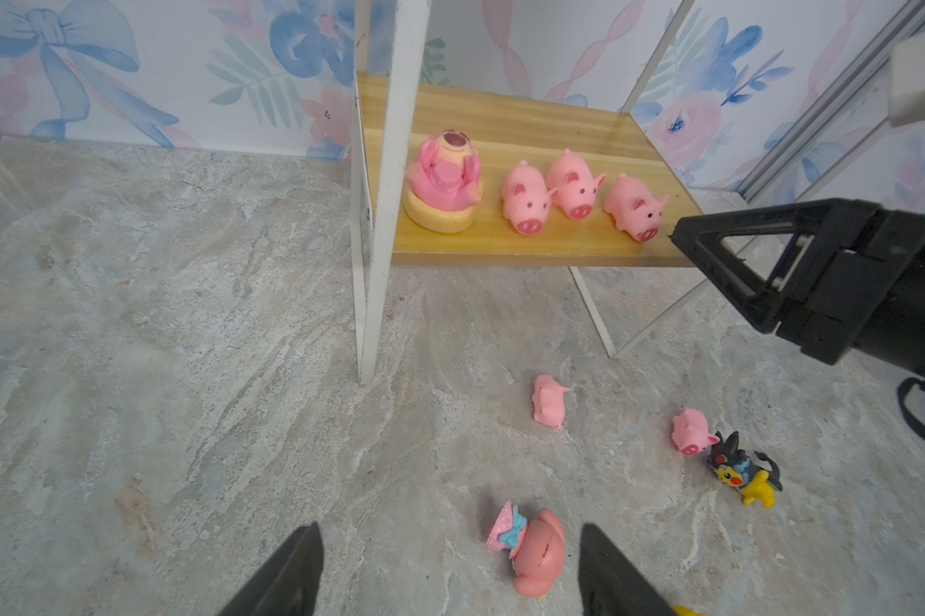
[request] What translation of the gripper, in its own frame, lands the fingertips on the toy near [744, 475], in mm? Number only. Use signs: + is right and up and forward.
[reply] [277, -186, 191]
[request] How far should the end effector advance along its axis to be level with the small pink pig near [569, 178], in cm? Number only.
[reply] 22.1
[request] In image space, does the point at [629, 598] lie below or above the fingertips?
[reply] below
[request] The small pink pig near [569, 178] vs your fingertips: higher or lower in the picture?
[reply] higher
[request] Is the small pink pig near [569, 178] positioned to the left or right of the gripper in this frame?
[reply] right
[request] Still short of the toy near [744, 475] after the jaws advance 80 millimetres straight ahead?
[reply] yes
